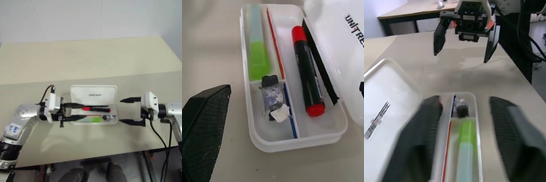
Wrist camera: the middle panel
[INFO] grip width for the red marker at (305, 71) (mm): 16
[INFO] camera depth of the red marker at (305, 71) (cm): 19.5
